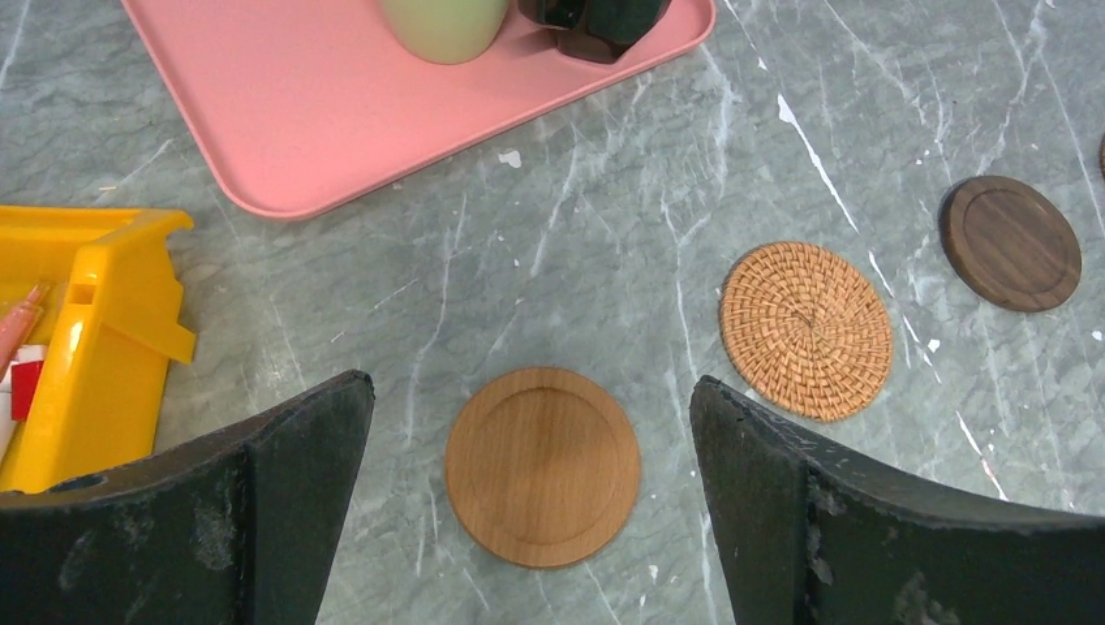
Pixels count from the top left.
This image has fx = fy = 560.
> Set the gripper width for the smooth wood coaster at [542, 466]: how wide is it?
90 mm.
> From the smooth wood coaster at [542, 466], how far is the yellow bin at [93, 324]?
177 mm.
> Find the depth of the yellow bin at [93, 324].
181 mm.
